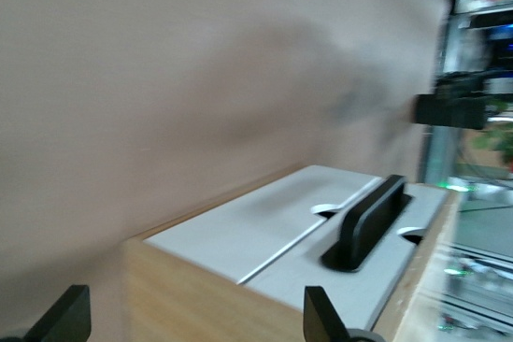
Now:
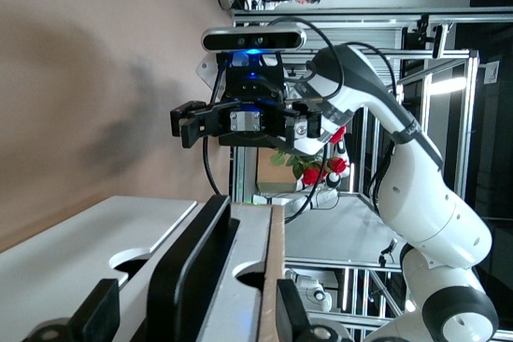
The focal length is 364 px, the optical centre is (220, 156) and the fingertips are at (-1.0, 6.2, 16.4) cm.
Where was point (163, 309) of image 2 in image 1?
[347, 238]
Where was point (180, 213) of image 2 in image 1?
[363, 184]
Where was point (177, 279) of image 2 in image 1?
[356, 223]
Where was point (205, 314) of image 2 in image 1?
[372, 248]
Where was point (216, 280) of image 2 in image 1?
[383, 232]
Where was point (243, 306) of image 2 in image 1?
[401, 250]
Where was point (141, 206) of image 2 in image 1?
[334, 175]
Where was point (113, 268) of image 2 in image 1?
[314, 214]
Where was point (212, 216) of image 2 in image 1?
[387, 188]
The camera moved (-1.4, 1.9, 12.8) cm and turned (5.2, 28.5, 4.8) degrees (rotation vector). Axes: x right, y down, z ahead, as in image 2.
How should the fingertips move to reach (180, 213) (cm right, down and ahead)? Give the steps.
Same point in image 1: (363, 184)
Lens distortion: small
With the camera's turn undone = (363, 184) rotated by (-5.2, -28.5, -4.8) degrees = (179, 211)
Parallax in y = 211 - 213 = -2 px, too small to triangulate
Estimated depth ≈ 35.8 cm
Right of the camera = (x - centre x) · depth / focal length = (180 - 220) · 35.8 / 364 = -3.9 cm
Down from the camera = (y - centre y) · depth / focal length = (213 - 156) · 35.8 / 364 = 5.6 cm
From the fingertips = (right, down, depth) - fingertips = (-3.9, 5.6, 35.8) - (-1.0, 6.2, 16.4) = (-2.9, -0.6, 19.4) cm
Is that point where the fingertips would close? no
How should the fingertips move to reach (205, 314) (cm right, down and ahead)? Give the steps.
Same point in image 1: (372, 248)
Lens distortion: small
With the camera's turn undone = (372, 248) rotated by (-5.2, -28.5, -4.8) degrees = (192, 271)
Parallax in y = 271 - 314 = -43 px
Pixels from centre = 271 - 156 = 115 px
Depth = (focal length · move down - pixels from centre · move ahead) / parallax = (364 · 1.9 - 115 · 12.8) / (-43) = (691.6 - 1472) / (-43) = -780.4 / (-43) = 18.1 cm
Right of the camera = (x - centre x) · depth / focal length = (205 - 220) · 18.1 / 364 = -0.7 cm
Down from the camera = (y - centre y) · depth / focal length = (314 - 156) · 18.1 / 364 = 7.9 cm
From the fingertips = (right, down, depth) - fingertips = (-0.7, 7.9, 18.1) - (-1.0, 6.2, 16.4) = (0.3, 1.7, 1.7) cm
Is that point where the fingertips would close? no
